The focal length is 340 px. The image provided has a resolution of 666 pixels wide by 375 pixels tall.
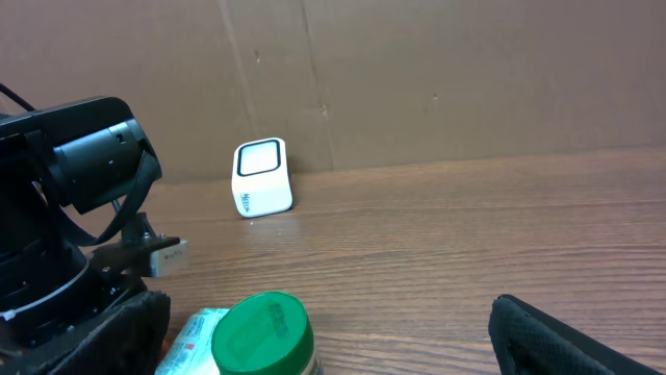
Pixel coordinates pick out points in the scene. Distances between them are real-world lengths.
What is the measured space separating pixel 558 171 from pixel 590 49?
18.1 centimetres

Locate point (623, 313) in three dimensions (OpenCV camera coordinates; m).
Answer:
(0.245, 0.106, 0.279)

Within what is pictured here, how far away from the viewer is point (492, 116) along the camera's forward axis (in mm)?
556

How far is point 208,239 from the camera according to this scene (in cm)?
51.0

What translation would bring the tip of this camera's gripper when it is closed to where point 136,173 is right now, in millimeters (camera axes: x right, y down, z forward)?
(-138, -44, 145)

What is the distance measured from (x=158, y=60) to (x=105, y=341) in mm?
689

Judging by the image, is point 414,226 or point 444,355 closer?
point 444,355

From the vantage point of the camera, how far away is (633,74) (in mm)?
489

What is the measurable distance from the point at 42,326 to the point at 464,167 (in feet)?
1.84

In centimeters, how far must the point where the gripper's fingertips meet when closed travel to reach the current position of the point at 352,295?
27.0

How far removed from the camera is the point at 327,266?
40.2 cm

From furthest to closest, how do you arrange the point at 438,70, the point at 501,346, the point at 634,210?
the point at 438,70 > the point at 634,210 > the point at 501,346

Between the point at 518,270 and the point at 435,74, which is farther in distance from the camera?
the point at 435,74

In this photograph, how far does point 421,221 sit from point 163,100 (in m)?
0.56

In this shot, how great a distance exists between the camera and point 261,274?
0.41 meters

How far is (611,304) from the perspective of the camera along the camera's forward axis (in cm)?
28.7

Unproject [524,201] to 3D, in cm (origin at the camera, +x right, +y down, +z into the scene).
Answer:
(26.2, 2.1, 45.0)

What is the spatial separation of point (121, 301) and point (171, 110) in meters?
0.53

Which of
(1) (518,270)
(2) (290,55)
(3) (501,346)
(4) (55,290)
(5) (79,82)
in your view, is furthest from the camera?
(5) (79,82)

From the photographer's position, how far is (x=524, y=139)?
562mm

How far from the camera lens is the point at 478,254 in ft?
1.23

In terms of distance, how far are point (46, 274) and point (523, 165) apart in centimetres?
60.1

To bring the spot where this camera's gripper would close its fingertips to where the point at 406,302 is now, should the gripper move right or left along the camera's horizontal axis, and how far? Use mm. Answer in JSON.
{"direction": "right", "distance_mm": 75}

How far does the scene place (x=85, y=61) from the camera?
0.68 metres

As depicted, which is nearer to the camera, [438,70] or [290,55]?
[438,70]

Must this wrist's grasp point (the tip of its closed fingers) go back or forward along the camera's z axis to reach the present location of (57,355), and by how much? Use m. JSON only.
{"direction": "back", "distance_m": 0.035}

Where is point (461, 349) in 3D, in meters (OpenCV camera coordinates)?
(0.108, 0.134, 0.275)
